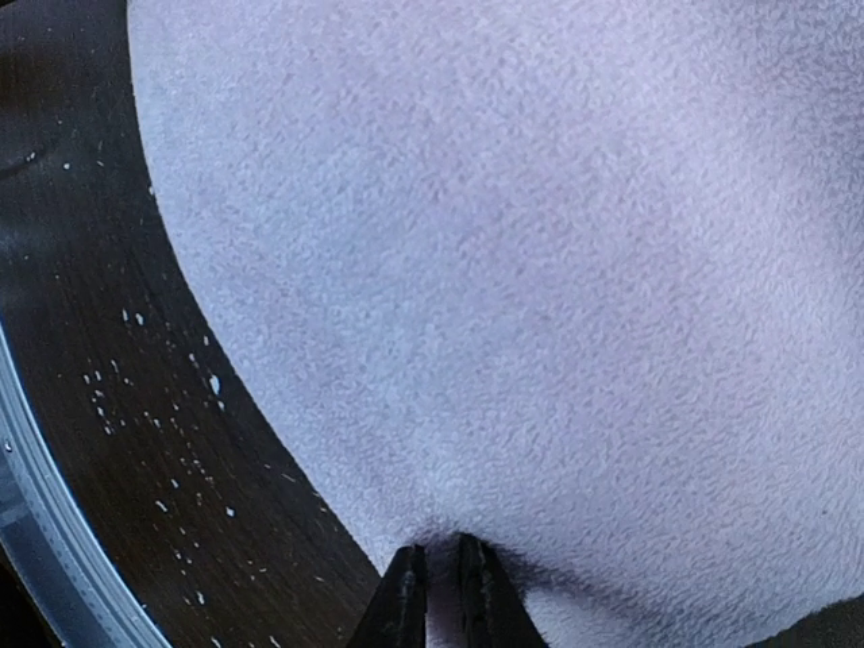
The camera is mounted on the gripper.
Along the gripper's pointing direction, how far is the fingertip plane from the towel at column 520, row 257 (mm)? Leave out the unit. 17
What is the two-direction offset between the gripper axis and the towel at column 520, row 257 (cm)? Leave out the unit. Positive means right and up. (1.3, 6.5)
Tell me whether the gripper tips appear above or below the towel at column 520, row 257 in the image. below
